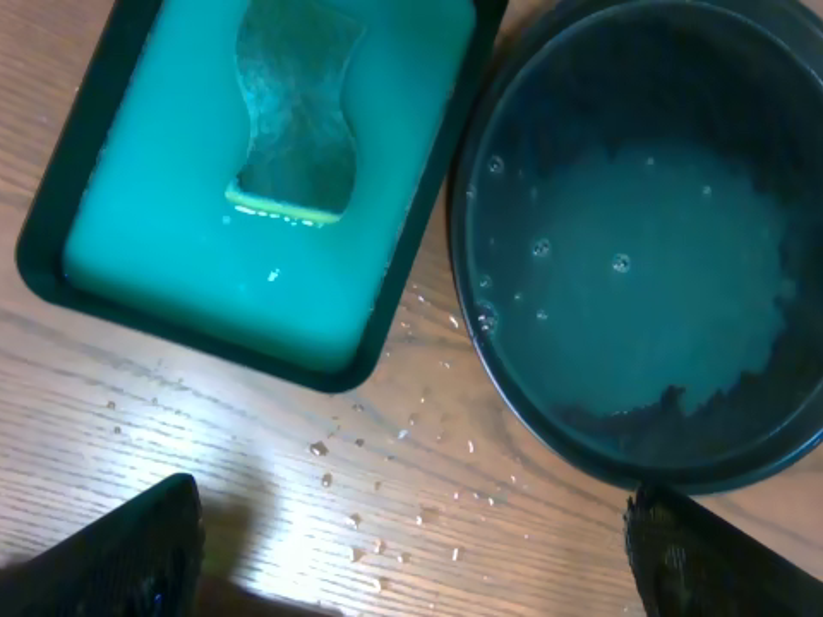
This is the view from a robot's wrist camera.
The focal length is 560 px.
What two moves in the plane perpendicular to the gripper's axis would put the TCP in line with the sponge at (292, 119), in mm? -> 68 mm left, 31 mm up
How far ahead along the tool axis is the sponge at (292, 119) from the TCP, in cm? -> around 25.3 cm
